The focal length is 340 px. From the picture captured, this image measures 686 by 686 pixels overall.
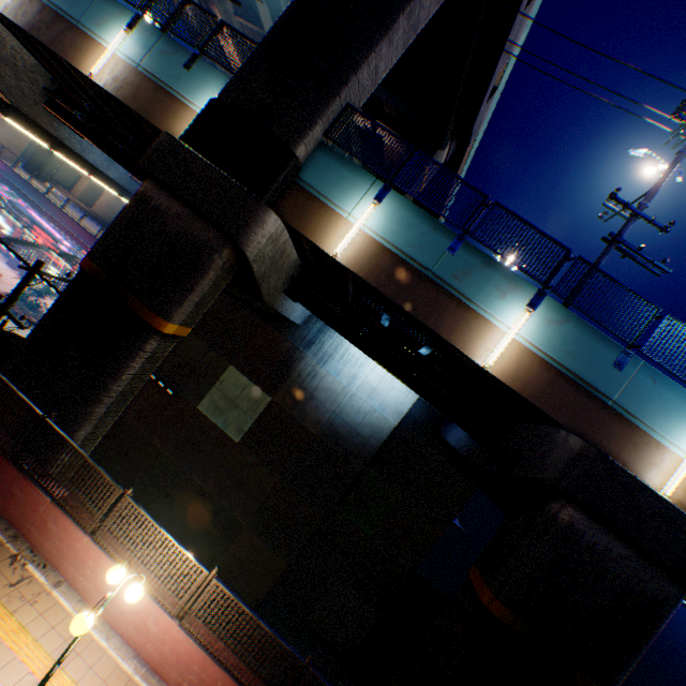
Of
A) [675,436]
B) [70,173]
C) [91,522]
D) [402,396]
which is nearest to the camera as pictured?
[91,522]

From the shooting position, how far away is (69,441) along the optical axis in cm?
747

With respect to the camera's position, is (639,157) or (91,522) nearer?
(91,522)

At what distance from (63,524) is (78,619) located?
3077 millimetres

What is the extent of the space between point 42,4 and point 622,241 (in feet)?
64.8

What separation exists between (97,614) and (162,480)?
1476 centimetres

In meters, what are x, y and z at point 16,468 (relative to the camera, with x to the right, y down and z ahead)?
(-7.19, 2.77, 7.55)

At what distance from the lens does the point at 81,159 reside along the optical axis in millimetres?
19109

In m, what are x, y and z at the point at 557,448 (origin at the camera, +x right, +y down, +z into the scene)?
(5.25, 2.58, 8.38)

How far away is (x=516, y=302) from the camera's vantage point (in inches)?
357

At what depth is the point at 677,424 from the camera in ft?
27.7

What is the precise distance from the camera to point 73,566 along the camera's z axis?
23.7ft

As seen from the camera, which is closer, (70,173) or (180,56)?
(180,56)

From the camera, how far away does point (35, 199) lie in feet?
114

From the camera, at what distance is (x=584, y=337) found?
29.0 ft

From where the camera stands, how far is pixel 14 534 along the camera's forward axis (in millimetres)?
7324

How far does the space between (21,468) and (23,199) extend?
3428 centimetres

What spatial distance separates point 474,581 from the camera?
8648 mm

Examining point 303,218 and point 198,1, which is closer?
point 303,218

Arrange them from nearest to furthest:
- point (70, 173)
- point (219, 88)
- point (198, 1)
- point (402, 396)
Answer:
point (219, 88), point (402, 396), point (198, 1), point (70, 173)

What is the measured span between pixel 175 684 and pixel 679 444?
12458mm

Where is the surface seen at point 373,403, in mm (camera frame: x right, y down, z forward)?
(1598, 3167, 17938)

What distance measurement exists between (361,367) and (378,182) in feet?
33.6
